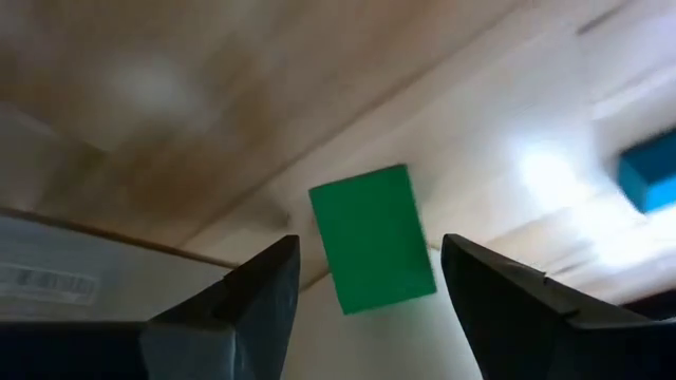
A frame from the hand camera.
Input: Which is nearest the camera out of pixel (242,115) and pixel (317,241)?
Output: Pixel (242,115).
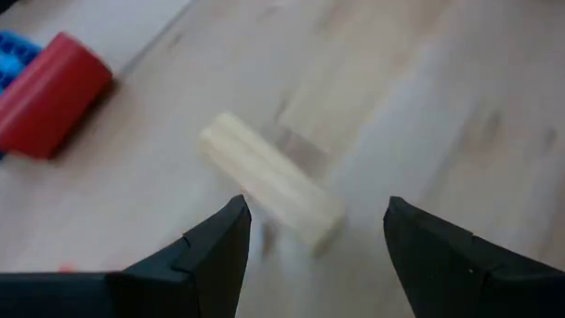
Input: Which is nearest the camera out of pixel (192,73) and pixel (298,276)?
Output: Pixel (298,276).
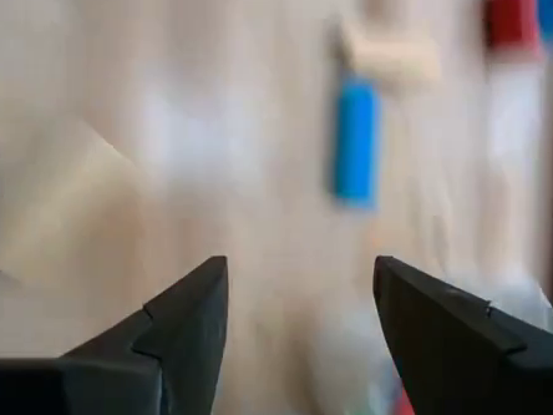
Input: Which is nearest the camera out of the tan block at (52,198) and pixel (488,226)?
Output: The tan block at (52,198).
